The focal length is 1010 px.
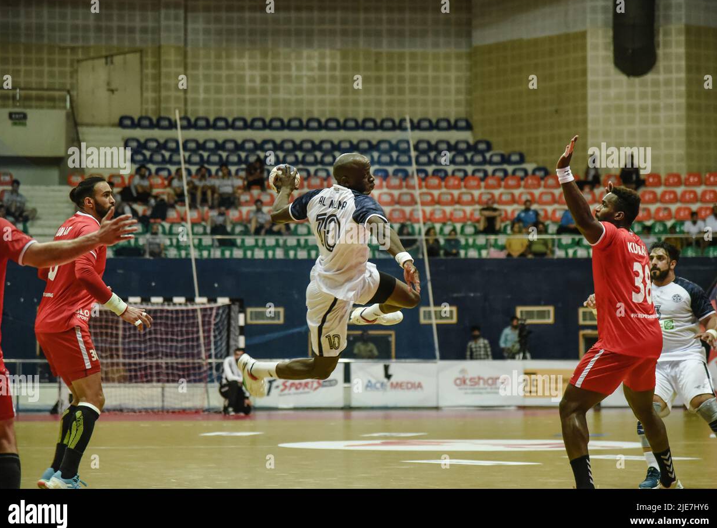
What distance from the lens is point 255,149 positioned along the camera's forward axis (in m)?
30.7

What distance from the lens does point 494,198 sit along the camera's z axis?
2843 cm

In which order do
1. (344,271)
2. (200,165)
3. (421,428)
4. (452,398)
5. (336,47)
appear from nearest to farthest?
(344,271)
(421,428)
(452,398)
(200,165)
(336,47)

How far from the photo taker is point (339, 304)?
7.98m

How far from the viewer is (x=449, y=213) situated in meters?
28.2

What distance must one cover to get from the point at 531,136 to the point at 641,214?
6270 mm

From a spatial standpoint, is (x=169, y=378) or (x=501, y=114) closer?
(x=169, y=378)

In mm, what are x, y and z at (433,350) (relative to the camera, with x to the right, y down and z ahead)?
(1701, 1966, 22833)

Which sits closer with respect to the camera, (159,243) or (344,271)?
(344,271)

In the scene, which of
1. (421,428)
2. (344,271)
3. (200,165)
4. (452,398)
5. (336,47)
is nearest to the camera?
(344,271)

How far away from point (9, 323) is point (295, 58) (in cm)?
1461

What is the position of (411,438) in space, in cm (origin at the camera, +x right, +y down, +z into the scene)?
(77, 252, 1455)

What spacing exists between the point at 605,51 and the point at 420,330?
12.3 meters

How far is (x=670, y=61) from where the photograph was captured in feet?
98.4

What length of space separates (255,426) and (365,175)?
10184mm

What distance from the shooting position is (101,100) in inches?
1307

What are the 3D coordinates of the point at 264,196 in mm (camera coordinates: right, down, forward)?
(-2577, -1854, 27683)

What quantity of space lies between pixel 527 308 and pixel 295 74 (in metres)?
13.5

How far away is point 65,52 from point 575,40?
1655 cm

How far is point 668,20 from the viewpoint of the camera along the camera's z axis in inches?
1181

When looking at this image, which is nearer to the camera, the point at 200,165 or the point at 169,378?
the point at 169,378

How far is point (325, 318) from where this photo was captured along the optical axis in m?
8.00

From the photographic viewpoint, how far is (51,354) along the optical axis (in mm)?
8143
